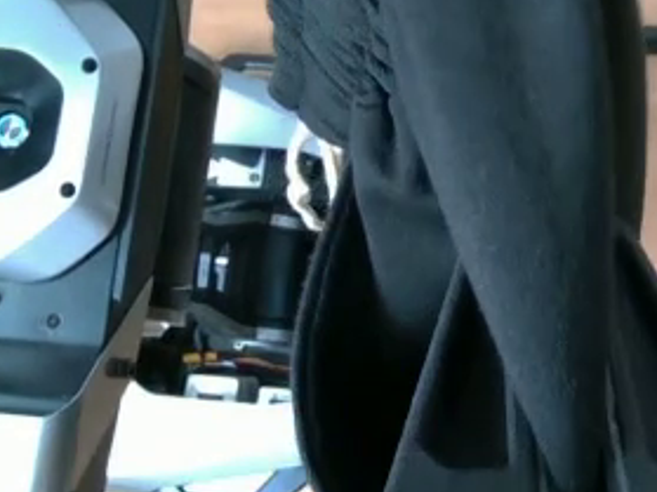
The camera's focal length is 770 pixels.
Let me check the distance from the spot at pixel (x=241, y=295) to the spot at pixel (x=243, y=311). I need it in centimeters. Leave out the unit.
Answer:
2.3
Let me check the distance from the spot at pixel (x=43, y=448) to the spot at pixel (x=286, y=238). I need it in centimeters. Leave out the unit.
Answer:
71.5
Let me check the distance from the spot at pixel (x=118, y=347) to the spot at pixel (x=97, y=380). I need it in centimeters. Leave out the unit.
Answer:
2.4
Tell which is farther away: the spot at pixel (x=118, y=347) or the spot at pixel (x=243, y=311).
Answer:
spot at pixel (x=243, y=311)
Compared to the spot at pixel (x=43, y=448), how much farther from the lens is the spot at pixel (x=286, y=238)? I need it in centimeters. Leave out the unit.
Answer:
70.3
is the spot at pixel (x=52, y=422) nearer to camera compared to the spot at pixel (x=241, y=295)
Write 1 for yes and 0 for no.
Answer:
1
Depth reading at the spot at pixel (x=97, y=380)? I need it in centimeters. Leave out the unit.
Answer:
41.8
